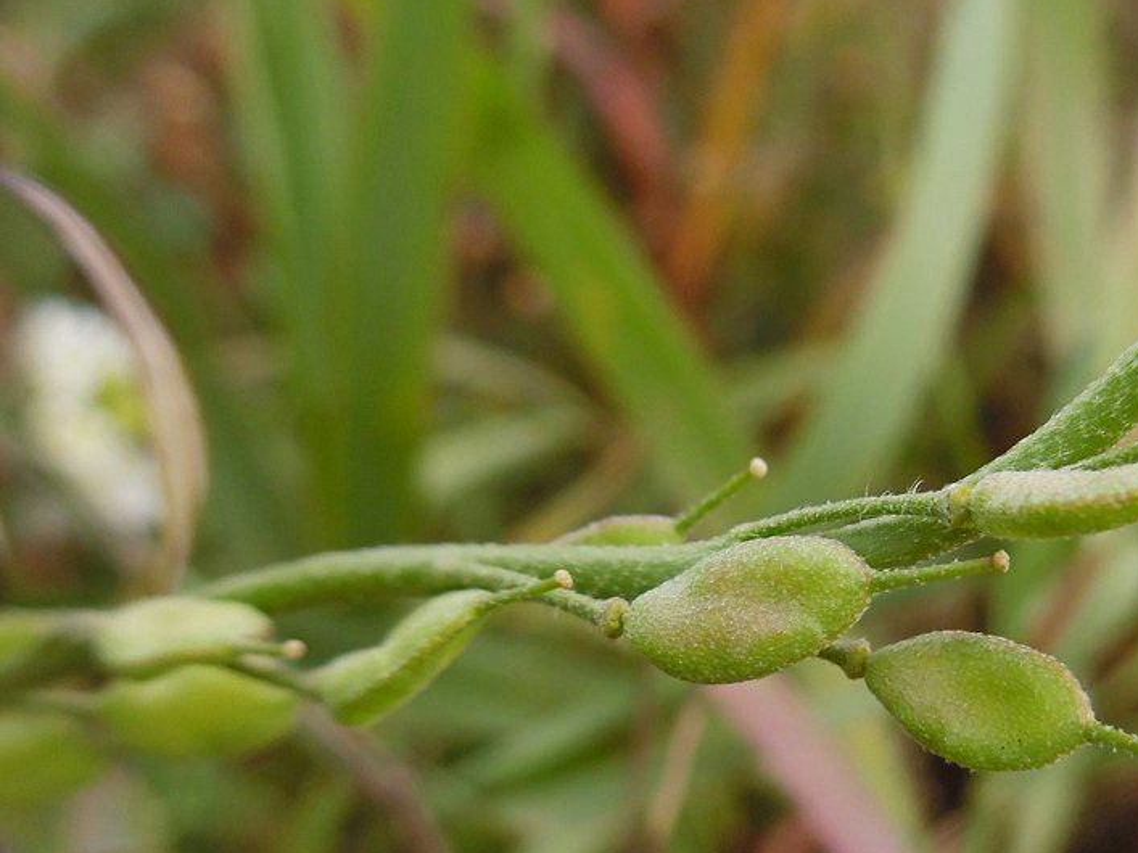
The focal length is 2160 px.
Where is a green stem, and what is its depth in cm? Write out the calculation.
Position in the image: (453, 572)
Endpoints: (202, 591), (713, 548)
Size in pixels = sqrt((713 - 202)^2 + (591 - 548)^2) = 513 px
Real size: about 1.5 cm
Depth = focal length * real size / size in pixels = 2160 * 1.5 / 513 = 6.3 cm
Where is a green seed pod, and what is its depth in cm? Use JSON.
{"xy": [1072, 499], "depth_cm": 5.3}
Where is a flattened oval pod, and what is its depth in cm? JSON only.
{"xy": [750, 609], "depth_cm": 5.7}
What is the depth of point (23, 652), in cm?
7.6
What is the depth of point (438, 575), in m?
0.06
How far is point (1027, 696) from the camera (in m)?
0.06
